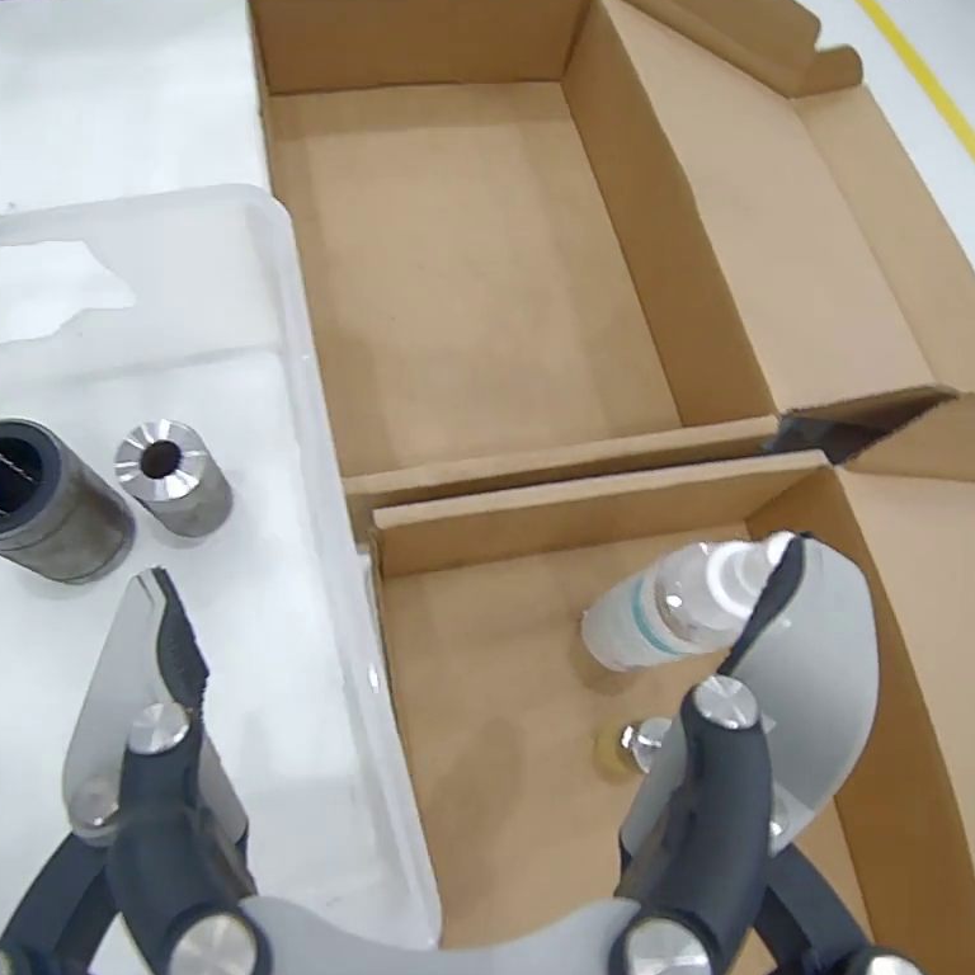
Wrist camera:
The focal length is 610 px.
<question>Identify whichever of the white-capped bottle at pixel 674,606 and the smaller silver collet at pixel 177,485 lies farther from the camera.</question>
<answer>The smaller silver collet sits farther back.</answer>
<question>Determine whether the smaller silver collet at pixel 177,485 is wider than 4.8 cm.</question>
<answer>no</answer>
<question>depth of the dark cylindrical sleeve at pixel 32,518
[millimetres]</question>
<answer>The depth is 224 mm.</answer>
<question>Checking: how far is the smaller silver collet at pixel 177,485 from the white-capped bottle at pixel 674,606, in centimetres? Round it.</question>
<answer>Somewhere around 21 cm.</answer>
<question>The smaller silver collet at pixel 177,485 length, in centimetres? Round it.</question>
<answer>close to 6 cm</answer>
